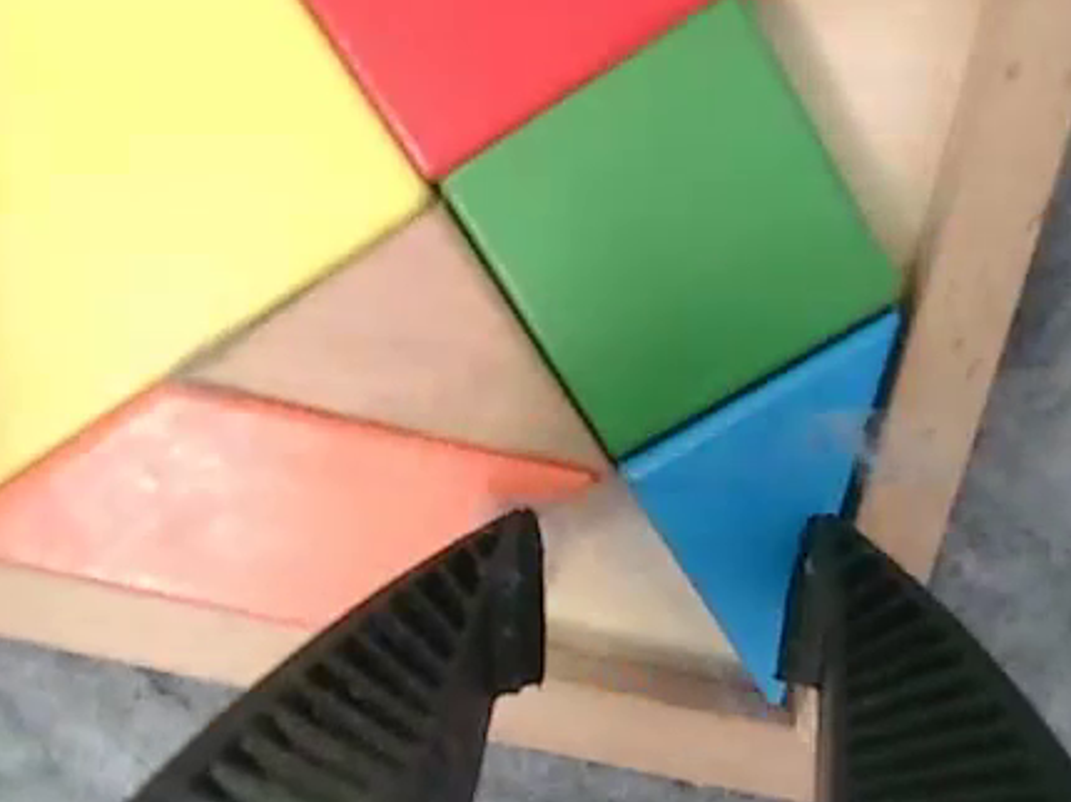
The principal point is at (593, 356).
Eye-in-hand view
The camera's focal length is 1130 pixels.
Compute the position of the green square relative to the camera in centimeters. Axis convention: x right, y down, z forward.
0.9, -1.4, 12.7
